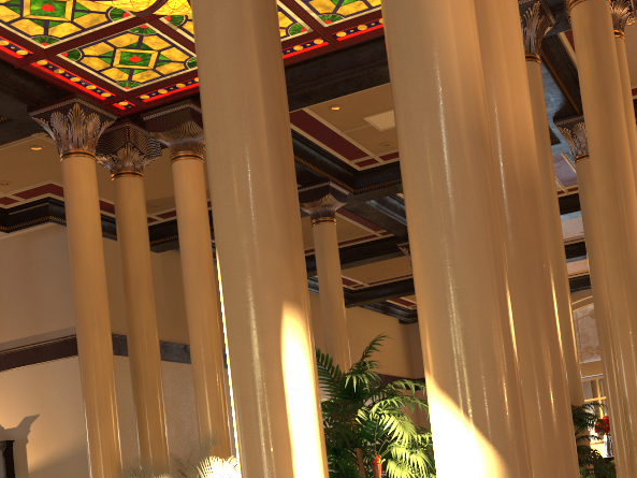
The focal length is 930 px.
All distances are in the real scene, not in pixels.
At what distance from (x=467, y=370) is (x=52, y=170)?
11.1 m

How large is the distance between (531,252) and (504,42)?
0.97 m

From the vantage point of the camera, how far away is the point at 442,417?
128 inches

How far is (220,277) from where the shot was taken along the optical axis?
3810 mm

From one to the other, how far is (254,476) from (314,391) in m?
0.40

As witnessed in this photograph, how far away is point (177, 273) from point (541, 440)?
13.7 m

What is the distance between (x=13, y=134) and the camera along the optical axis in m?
11.4

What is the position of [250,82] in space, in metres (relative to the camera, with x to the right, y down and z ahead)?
(-0.26, -0.60, 3.90)

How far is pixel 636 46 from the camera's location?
1136cm

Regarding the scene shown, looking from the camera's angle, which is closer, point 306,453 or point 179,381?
point 306,453

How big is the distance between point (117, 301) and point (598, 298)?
7694mm

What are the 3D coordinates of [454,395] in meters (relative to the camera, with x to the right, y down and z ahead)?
(0.48, 0.54, 3.22)

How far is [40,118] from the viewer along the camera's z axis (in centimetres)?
1080

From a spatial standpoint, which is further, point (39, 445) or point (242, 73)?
point (39, 445)

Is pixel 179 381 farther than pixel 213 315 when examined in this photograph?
Yes

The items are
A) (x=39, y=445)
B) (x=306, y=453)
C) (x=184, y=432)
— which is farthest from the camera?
(x=184, y=432)

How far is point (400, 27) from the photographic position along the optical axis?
11.8ft

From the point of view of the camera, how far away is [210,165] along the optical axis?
392cm

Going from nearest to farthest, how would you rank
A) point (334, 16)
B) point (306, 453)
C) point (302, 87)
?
point (306, 453)
point (334, 16)
point (302, 87)

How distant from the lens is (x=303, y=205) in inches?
557

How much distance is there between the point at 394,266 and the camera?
68.7 feet

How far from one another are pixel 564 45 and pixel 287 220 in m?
8.22

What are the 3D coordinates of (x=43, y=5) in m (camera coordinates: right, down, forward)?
(-2.50, -2.07, 9.44)
